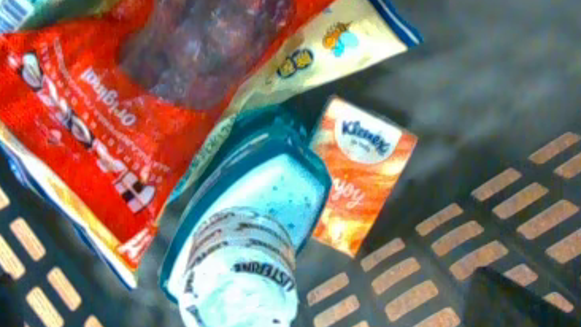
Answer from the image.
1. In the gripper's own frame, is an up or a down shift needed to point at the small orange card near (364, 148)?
Down
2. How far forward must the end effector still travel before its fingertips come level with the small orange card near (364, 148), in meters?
0.167 meters
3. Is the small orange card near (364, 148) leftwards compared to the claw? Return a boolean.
False
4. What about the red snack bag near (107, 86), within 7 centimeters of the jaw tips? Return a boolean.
False
